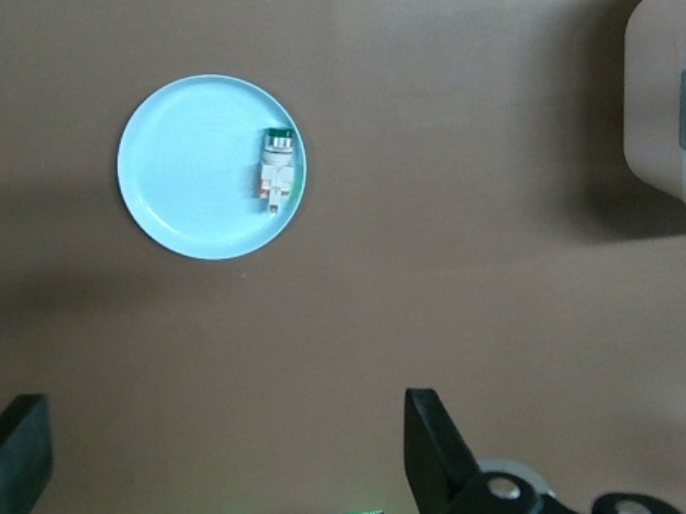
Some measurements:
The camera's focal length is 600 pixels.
From the viewpoint of this photo, the light blue plate at (192, 140) is 59.1 cm away.
To fit around the light blue plate at (192, 140), the fingers should spread 18.4 cm.
